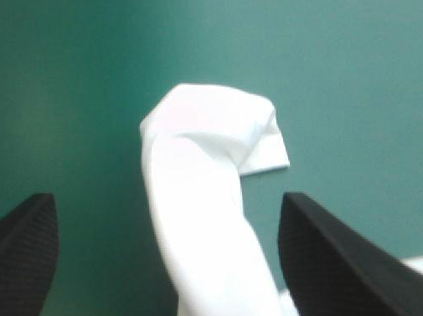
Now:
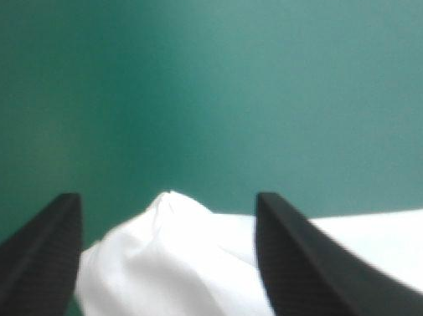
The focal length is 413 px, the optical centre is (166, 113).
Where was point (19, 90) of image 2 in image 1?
[72, 10]
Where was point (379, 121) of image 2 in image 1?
[344, 60]
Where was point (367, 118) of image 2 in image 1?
[335, 57]
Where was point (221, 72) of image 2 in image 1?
[234, 14]
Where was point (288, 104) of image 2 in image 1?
[281, 42]
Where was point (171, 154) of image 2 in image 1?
[189, 68]
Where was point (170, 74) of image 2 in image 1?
[194, 12]
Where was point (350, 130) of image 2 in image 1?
[322, 64]
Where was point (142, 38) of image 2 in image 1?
out of view
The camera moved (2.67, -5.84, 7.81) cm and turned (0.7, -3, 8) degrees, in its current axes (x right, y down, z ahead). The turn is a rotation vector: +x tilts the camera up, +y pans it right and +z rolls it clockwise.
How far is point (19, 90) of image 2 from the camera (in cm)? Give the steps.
Match in image 1: (72, 10)
Lens distortion: small
Without the rotation = (72, 10) rotated by (-0.7, 3, -8) degrees = (82, 29)
Parallax in x = 82 - 19 = 63 px
Pixels from centre = 82 - 166 = -84 px
Depth = (focal length × move right - pixels from centre × move ahead) / parallax = (413 × 2.67 - (-84) × 7.81) / 63 = (1102.71 - (-656.04)) / 63 = 1758.75 / 63 = 27.9 cm
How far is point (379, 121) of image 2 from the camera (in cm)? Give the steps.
Match in image 1: (344, 60)
Lens distortion: small
Without the rotation = (344, 60) rotated by (-0.7, 3, -8) degrees = (361, 38)
Parallax in y = 38 - 121 = -83 px
Pixels from centre = 38 - 113 = -75 px
Depth = (focal length × move down - pixels from centre × move ahead) / parallax = (413 × (-5.84) - (-75) × 7.81) / (-83) = (-2411.92 - (-585.75)) / (-83) = -1826.17 / (-83) = 22.0 cm
